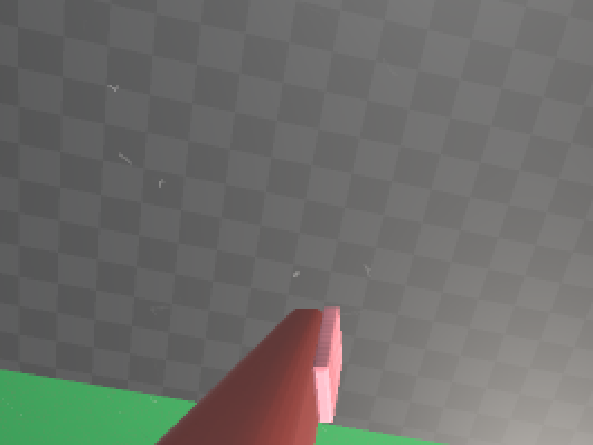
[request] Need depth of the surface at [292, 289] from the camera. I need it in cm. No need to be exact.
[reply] 26 centimeters
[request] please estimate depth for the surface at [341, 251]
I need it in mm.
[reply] 253 millimeters
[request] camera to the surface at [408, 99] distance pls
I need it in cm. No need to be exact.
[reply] 22 centimeters
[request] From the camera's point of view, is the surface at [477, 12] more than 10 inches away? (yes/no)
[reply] No
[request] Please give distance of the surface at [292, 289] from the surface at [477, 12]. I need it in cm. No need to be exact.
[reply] 10 centimeters
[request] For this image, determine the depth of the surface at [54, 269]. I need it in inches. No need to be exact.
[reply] 11 inches
